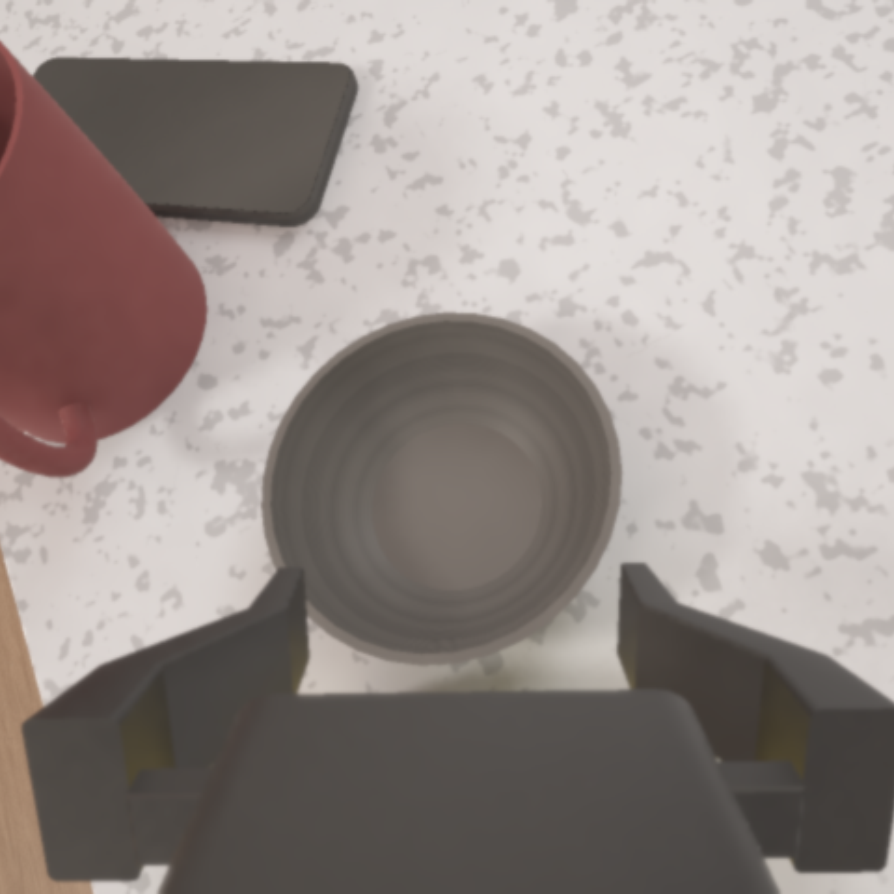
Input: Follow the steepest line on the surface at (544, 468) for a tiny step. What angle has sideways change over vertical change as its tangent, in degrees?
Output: 57
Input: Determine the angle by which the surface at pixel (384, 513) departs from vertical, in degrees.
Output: 90
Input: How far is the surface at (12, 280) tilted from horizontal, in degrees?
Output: 90
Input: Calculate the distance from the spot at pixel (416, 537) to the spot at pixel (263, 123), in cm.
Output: 18.8
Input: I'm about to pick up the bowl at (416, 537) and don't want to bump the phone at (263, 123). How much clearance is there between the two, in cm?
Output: 8.4
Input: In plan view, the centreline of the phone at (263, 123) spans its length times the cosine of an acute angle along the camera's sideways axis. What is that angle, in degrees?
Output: 13
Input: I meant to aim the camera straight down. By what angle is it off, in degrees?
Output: 24
